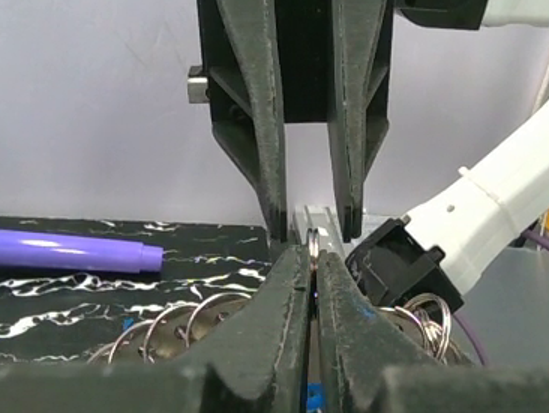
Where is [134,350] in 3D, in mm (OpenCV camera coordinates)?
(-121, 125, 525)

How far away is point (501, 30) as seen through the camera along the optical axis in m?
0.654

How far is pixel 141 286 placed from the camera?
0.600 meters

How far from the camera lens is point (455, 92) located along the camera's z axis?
2.266 ft

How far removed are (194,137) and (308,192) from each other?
0.535ft

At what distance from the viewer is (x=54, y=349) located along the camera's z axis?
1.693ft

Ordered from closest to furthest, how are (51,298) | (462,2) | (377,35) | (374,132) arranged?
(377,35), (374,132), (462,2), (51,298)

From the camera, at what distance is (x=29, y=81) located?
62.3 centimetres

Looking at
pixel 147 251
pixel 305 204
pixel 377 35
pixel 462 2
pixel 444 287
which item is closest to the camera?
pixel 377 35

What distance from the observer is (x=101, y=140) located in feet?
2.182

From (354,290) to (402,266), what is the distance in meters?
0.334

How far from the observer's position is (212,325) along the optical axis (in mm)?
93

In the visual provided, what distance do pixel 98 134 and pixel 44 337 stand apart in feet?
0.768

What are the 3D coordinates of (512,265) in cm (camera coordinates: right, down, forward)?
(29.7, 7.3, 71.3)

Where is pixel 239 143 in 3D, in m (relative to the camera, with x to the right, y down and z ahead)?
(-0.012, -0.022, 0.207)

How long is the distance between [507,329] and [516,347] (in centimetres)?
2.6

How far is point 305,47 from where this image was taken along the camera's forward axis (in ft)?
0.695

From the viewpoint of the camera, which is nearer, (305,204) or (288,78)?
(288,78)

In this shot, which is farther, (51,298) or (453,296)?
(51,298)

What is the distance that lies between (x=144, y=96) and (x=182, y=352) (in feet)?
1.934

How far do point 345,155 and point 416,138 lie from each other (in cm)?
58.0

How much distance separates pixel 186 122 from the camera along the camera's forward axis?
26.07 inches

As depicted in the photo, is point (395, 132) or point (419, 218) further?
point (395, 132)
